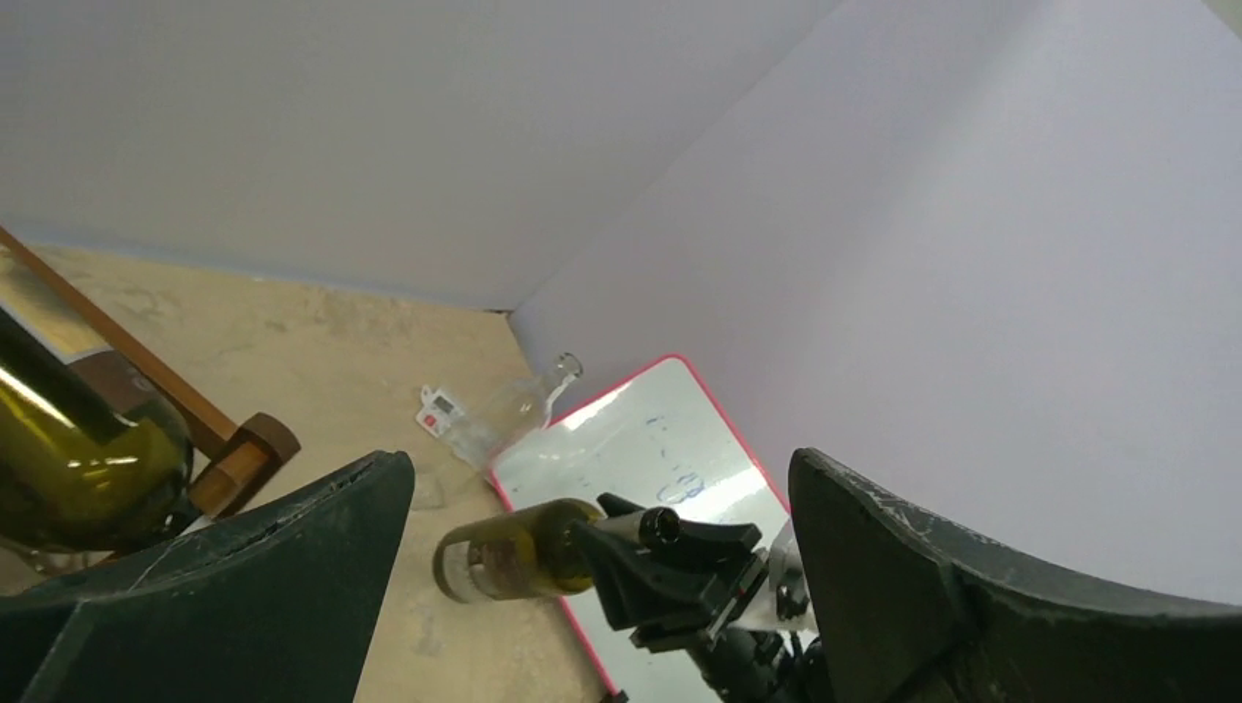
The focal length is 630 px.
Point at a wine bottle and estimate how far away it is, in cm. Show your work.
Location: (506, 557)
Edges: (548, 502), (564, 595)
Size in the image = √((564 - 548)² + (595 - 502)²) = 94 px
True size ≈ 7.4 cm
Distance from the camera = focal length × true size / size in the image = 630 × 7.4 / 94 = 49.6 cm
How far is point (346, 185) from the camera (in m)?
0.691
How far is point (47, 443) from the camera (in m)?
0.236
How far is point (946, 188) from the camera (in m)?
0.763
